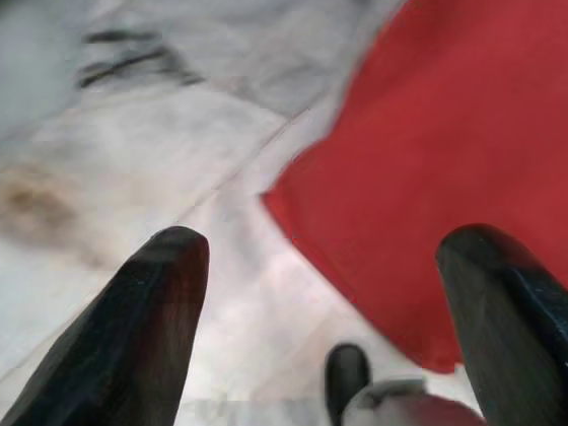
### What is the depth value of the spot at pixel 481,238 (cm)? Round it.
9 cm

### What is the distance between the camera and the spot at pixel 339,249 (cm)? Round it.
53 cm

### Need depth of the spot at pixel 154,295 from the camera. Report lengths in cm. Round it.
7 cm

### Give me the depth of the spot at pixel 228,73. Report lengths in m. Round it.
0.69 m

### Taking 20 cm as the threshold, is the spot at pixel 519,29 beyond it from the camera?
Yes

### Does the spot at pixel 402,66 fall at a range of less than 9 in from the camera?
No

